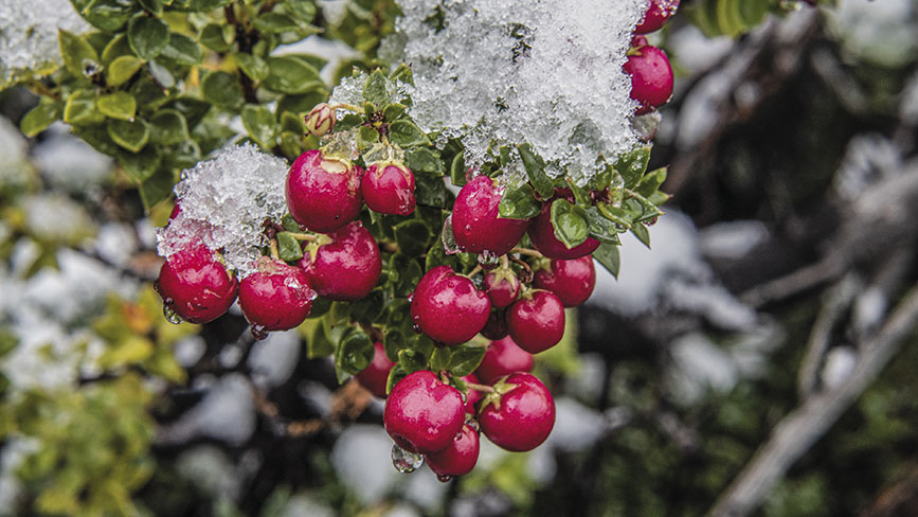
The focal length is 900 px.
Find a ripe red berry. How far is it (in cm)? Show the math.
Pixel: (323, 192)
Opposite edges: (302, 154), (342, 226)
Apparent span = sqrt((342 - 302)**2 + (226 - 154)**2) = 82 px
Physical span ~ 1.0 cm
Distance = focal length * physical span / apparent span = 900 * 1.0 / 82 = 11.0 cm
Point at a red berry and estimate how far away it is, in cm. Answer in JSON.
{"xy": [423, 413], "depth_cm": 11.3}
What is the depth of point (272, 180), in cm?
12.8
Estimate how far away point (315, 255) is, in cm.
12.0
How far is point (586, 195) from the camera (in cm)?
11.1
